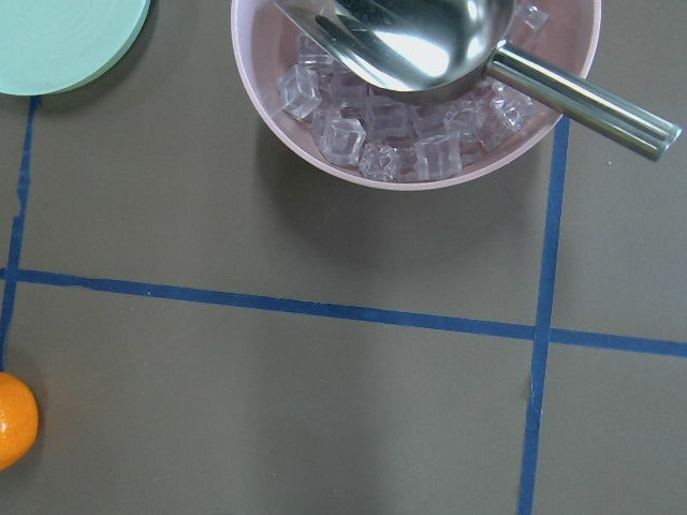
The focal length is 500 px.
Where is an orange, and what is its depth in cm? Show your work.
Location: (17, 402)
Edges: (19, 380), (19, 458)
Apparent span = 458 - 380 = 78 px
Actual span ≈ 5.5 cm
Depth = focal length * actual span / apparent span = 500 * 5.5 / 78 = 35.3 cm
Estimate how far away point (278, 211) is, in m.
0.371
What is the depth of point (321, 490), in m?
0.360
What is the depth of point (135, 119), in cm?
38.4
